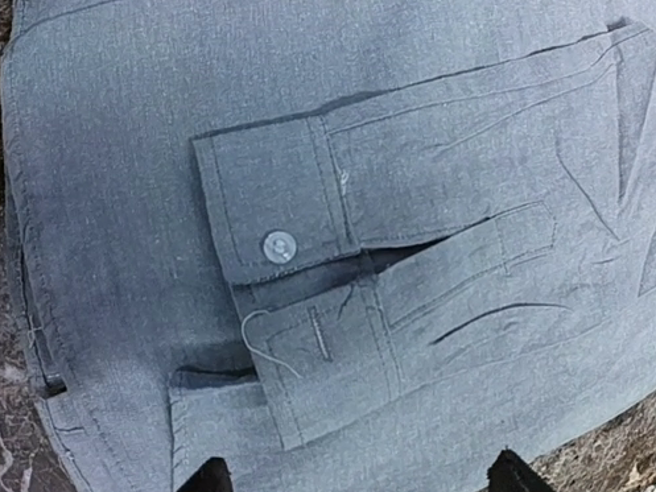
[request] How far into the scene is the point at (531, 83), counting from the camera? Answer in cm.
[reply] 19.2 centimeters
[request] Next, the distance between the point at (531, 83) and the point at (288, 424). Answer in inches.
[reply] 7.3 inches
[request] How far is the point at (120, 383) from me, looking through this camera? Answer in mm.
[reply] 152 millimeters
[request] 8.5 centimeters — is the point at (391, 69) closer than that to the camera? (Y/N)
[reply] N
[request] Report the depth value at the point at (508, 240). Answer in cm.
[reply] 19.0 centimeters
